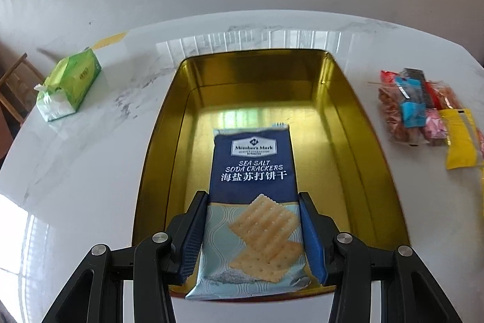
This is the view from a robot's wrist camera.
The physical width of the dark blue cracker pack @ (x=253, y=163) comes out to 5cm.
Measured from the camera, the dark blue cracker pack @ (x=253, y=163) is 12cm away.
